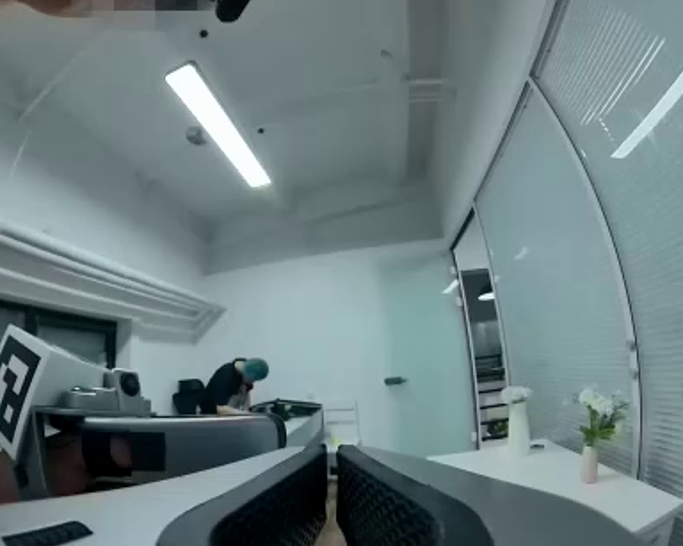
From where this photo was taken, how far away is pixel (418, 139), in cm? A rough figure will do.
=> 288 cm
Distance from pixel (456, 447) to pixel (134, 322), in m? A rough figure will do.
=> 3.55 m
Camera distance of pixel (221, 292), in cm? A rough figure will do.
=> 331 cm
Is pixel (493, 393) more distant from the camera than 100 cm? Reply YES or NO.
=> YES
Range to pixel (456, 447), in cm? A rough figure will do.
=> 229 cm
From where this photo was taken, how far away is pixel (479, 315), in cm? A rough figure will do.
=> 275 cm
